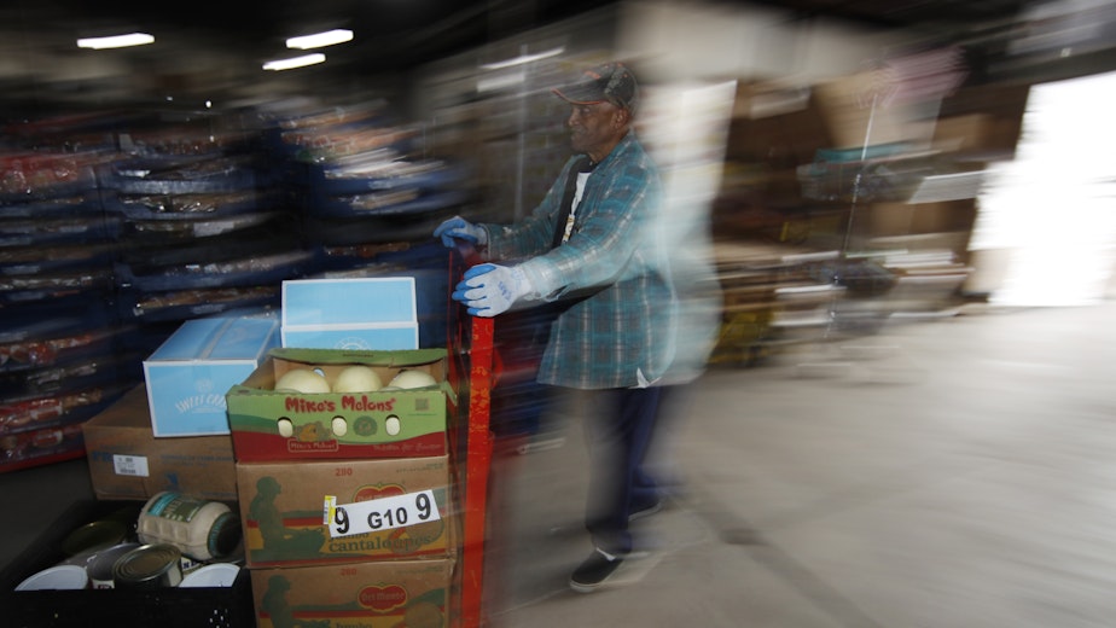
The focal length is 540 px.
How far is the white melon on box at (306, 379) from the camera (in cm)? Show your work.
Opposite edges: (275, 383), (330, 386)
True size ≈ 14.1 cm
Apparent size = √((330 - 275)² + (386 - 383)²) = 55 px
Distance from the camera = focal length · true size / apparent size = 540 · 14.1 / 55 = 138.4 cm
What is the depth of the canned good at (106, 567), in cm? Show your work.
Opposite edges: (124, 542), (94, 589)
True size ≈ 14.4 cm
Apparent size = √((124 - 94)² + (589 - 542)²) = 56 px
Distance from the camera = focal length · true size / apparent size = 540 · 14.4 / 56 = 138.9 cm
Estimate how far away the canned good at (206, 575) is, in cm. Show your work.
Opposite edges: (184, 575), (238, 575)
True size ≈ 14.3 cm
Apparent size = 238 - 184 = 54 px
Distance from the camera = focal length · true size / apparent size = 540 · 14.3 / 54 = 143.0 cm
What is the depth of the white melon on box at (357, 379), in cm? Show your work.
Opposite edges: (332, 385), (382, 384)
True size ≈ 13.2 cm
Apparent size = √((382 - 332)² + (385 - 384)²) = 50 px
Distance from the camera = focal length · true size / apparent size = 540 · 13.2 / 50 = 142.6 cm
